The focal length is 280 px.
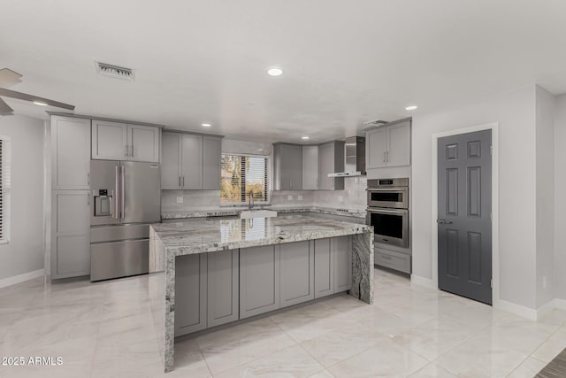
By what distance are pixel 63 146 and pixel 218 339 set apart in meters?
3.56

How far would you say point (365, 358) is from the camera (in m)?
2.18

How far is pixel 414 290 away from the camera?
12.1 feet

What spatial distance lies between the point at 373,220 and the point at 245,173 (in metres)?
2.94

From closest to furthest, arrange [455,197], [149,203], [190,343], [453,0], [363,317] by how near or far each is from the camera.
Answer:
[453,0] → [190,343] → [363,317] → [455,197] → [149,203]

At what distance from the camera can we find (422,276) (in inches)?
154

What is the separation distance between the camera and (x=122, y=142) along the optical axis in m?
4.30

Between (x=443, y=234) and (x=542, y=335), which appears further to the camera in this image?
(x=443, y=234)

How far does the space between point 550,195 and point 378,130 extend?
2.34 meters

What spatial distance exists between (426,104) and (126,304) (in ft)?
14.5

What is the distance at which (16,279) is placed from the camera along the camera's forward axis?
13.3 ft

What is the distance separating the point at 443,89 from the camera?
298 cm

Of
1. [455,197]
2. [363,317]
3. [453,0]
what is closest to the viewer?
[453,0]

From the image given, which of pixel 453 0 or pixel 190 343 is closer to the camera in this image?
pixel 453 0

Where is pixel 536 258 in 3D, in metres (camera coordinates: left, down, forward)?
(-2.61, 0.72, 2.86)

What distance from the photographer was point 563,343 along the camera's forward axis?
2410 mm

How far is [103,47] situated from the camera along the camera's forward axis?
2.10 meters

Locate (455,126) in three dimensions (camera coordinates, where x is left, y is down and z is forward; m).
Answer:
(-2.20, -0.80, 3.53)

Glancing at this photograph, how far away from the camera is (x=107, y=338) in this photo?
2.50 meters

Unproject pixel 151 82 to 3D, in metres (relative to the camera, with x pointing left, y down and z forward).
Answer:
(1.33, -1.08, 2.81)

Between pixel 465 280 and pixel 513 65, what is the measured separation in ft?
7.92

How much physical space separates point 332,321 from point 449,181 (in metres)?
2.30

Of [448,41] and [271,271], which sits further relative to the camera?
[271,271]
